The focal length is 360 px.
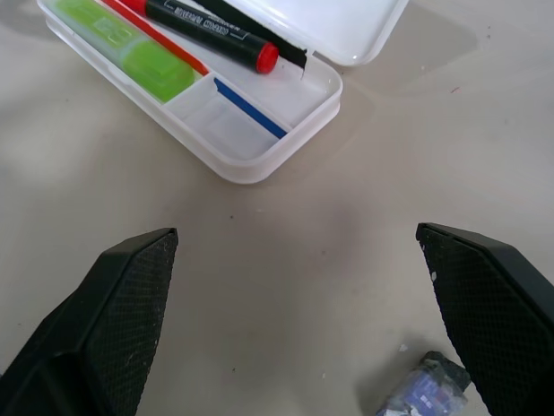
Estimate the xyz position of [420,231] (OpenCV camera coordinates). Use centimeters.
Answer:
(4.2, 0.7, 10.3)

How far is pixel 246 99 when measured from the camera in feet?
0.641

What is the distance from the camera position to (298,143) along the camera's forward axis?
188mm

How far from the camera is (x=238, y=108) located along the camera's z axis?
0.670ft

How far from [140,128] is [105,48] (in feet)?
0.176

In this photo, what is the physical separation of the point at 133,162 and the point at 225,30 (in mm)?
99

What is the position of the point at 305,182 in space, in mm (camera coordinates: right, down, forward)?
(15, -13, 184)

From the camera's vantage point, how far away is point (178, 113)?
0.197m

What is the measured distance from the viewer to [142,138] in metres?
0.197

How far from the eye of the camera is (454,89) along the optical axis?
0.715ft

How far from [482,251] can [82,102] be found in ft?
0.728

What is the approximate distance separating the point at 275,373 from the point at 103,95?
186mm

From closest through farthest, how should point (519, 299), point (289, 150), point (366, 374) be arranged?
point (519, 299)
point (366, 374)
point (289, 150)

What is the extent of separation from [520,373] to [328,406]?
91mm

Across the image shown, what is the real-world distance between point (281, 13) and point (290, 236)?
14.8cm

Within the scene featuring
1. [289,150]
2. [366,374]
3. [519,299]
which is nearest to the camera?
[519,299]

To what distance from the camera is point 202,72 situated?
201 millimetres

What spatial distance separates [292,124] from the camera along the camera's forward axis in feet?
0.656

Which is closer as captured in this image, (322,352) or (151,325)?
(151,325)

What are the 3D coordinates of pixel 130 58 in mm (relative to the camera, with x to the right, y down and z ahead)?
(-84, -86, 199)

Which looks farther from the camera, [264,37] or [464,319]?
[264,37]

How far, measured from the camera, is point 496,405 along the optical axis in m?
0.068

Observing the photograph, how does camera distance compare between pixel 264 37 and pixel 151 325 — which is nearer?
pixel 151 325
